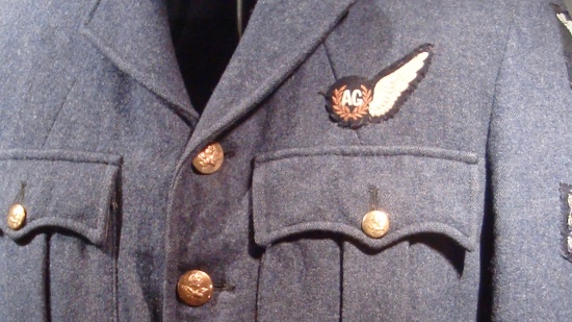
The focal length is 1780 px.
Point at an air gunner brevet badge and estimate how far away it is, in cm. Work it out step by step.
Pixel: (377, 91)
Opposite edges: (331, 117), (433, 48)
Span in the image = √((433 − 331)² + (117 − 48)²) = 123 px
Actual span ≈ 8.6 cm
Depth = focal length × actual span / span in the image = 1780 × 8.6 / 123 = 124.5 cm
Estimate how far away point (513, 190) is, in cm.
122.6
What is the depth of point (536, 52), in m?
1.252
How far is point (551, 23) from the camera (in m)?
1.268
